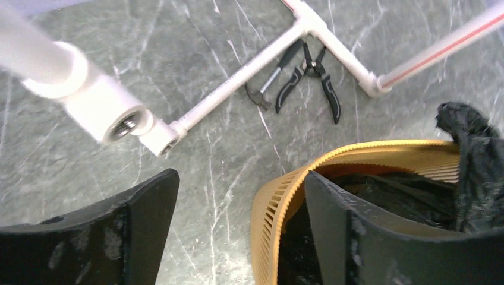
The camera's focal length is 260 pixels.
Input: On a mirror-reversed display of this view, which side of the white pipe seen at (488, 21) would the hammer seen at (256, 96) show up on, left or right?
[A] right
[B] left
Output: [A] right
Input: The arm must reach the hammer seen at (256, 96), starting from the white pipe seen at (488, 21); which direction across the image is that, left or right?
[A] left
[B] right
Output: [A] left
